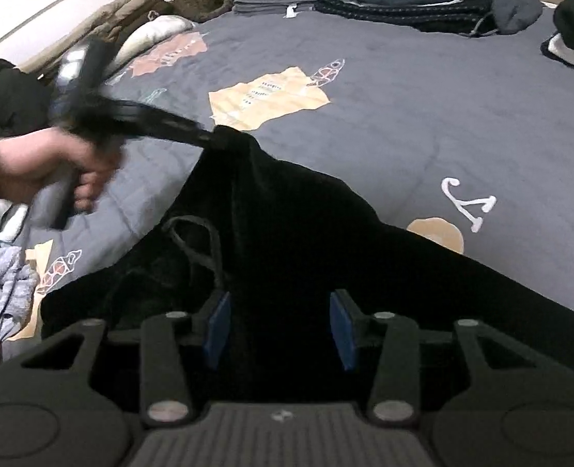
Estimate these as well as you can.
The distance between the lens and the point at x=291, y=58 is 72 centimetres.
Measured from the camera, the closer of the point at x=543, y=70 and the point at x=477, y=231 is the point at x=477, y=231.
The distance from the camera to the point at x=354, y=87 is 58 centimetres.
